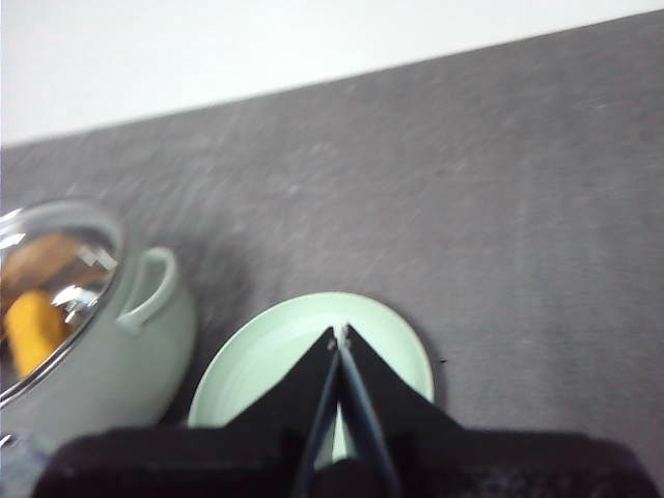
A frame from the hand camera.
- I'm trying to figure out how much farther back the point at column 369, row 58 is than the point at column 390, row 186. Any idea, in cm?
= 19
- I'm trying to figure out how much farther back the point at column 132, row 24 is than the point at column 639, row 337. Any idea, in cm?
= 39
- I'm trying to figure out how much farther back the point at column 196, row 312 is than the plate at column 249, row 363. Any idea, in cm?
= 8
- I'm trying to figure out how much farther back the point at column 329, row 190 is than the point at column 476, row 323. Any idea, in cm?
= 18
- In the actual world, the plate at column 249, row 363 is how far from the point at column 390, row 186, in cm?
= 26
